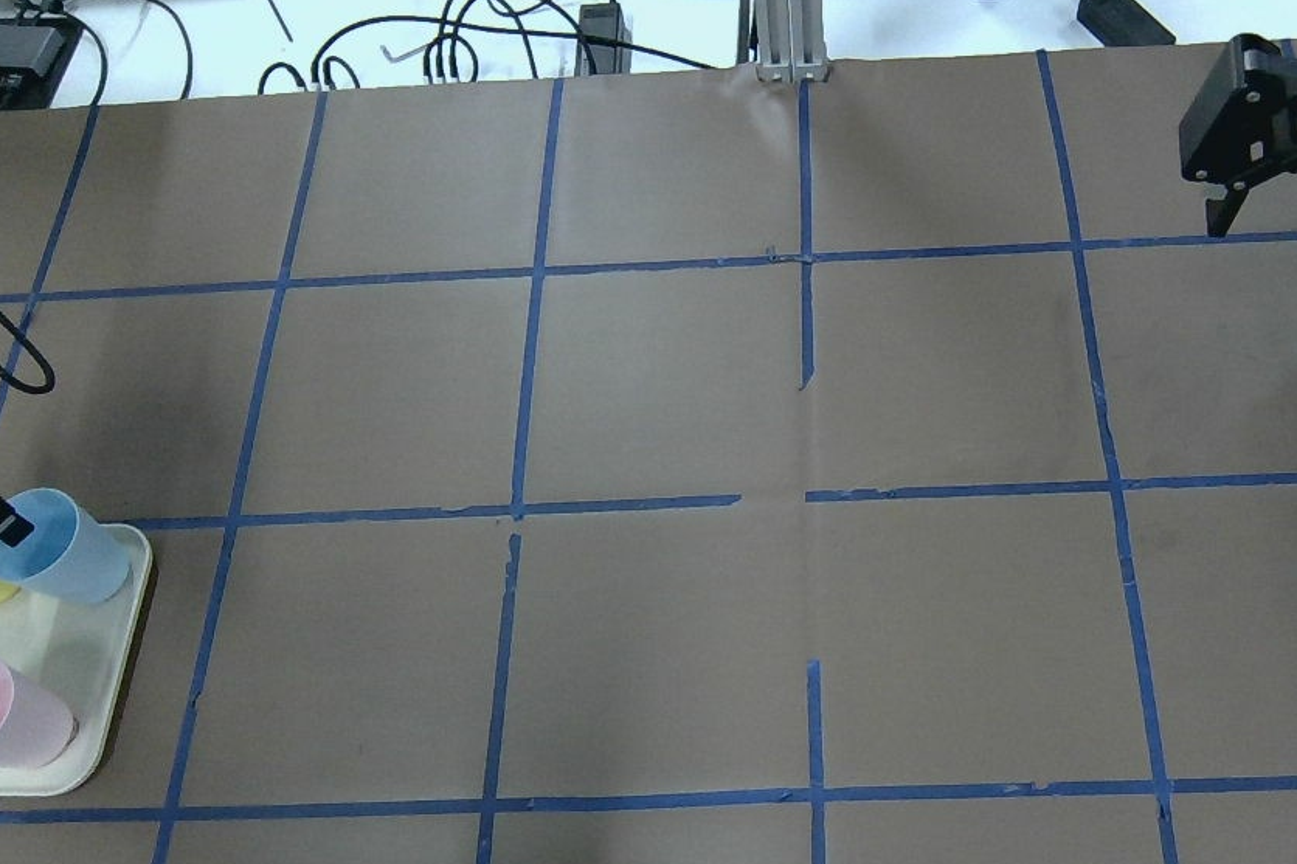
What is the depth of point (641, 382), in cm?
94.1
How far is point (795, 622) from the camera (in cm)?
84.2
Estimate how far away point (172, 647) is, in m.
0.864
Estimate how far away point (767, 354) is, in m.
0.943
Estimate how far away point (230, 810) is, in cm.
80.3
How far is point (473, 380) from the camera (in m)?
0.949
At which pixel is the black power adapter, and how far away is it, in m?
(1106, 13), 1.168 m
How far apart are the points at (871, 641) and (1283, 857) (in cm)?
32.2
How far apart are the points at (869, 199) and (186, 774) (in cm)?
74.3
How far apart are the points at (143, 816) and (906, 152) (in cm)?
85.1
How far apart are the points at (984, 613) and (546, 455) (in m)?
0.384
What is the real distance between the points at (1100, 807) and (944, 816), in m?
0.111
